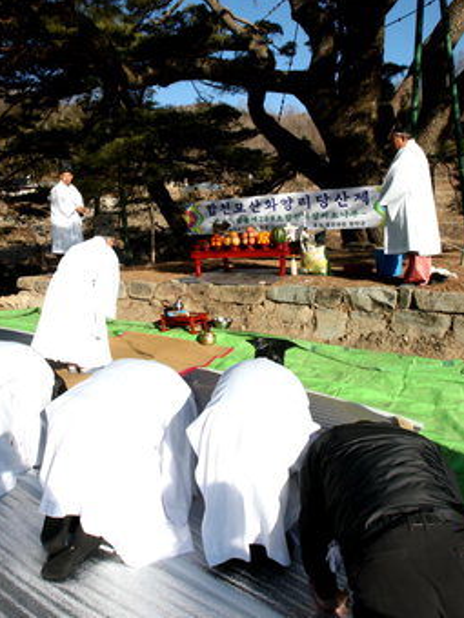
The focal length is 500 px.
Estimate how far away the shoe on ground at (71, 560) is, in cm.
215.2
